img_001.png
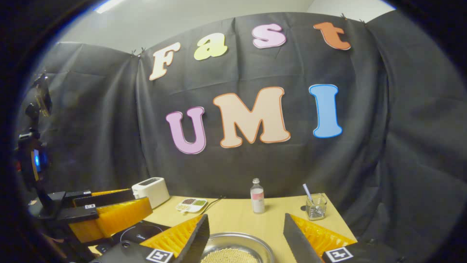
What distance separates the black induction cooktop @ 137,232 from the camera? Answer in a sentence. The depth is 40 cm.
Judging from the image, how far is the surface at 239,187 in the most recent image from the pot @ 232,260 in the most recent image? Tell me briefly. Best guess: 52 cm.
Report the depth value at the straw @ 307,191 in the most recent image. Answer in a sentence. It's roughly 57 cm from the lens.
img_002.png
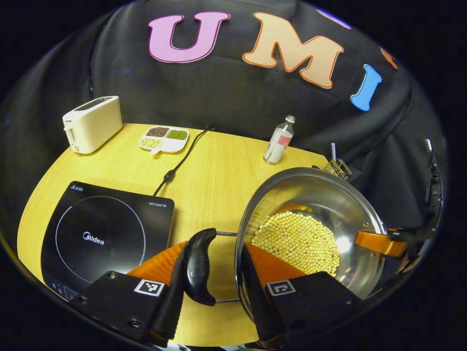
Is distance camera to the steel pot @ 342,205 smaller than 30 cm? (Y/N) Y
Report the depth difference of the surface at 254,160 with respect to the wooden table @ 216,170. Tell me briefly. 8 cm more distance.
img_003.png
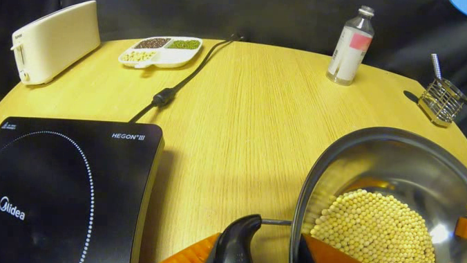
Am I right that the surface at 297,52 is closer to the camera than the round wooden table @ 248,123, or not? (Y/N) N
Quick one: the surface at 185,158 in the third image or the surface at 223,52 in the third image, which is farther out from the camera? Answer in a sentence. It would be the surface at 223,52 in the third image.
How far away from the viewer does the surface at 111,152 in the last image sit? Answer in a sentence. Its depth is about 16 cm.
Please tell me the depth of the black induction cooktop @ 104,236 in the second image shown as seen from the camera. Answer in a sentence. The depth is 16 cm.
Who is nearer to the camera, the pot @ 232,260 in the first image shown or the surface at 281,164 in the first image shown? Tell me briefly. Going with the pot @ 232,260 in the first image shown.
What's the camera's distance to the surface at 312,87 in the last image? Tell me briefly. 36 cm from the camera.
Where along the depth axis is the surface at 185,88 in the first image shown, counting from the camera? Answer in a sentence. The surface at 185,88 in the first image shown sits about 91 cm away.
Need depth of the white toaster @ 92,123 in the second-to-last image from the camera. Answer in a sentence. The white toaster @ 92,123 in the second-to-last image sits about 29 cm away.
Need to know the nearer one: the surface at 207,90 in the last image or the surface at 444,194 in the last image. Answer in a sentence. The surface at 444,194 in the last image is in front.
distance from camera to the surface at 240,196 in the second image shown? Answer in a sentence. It's 37 cm away.
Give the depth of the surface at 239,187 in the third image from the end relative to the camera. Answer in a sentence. It's about 84 cm away.
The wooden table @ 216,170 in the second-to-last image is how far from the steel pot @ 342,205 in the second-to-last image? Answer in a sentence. It comes to 32 cm.
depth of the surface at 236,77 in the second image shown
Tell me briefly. Around 43 cm.
